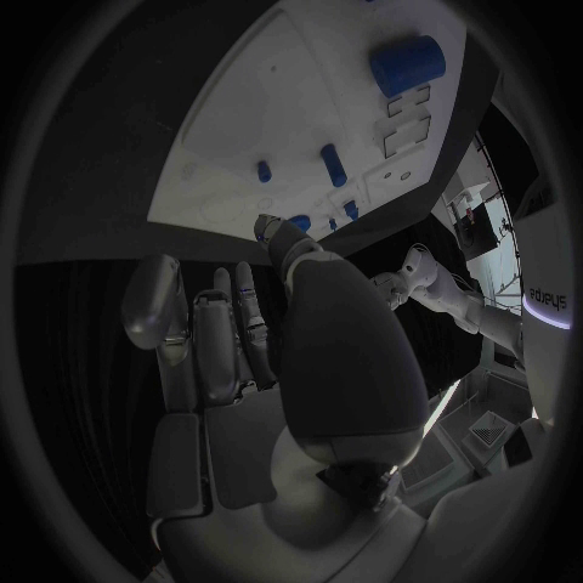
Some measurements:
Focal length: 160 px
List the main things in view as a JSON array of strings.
["robotic hand", "pale board", "blue cylinders", "robot arm", "dark curtain"]
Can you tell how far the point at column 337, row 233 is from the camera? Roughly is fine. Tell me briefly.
435 mm from the camera.
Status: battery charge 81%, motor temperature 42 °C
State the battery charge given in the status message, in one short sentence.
The battery charge is 81%.
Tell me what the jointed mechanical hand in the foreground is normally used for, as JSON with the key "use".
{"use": "grasping and handling objects"}
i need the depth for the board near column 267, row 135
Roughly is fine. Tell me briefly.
Close to 117 mm.
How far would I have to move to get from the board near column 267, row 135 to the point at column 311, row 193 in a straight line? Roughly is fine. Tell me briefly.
Best guess: 128 mm.
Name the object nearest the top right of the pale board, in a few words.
A thick blue cylinder
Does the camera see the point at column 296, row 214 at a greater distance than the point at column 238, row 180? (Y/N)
Y
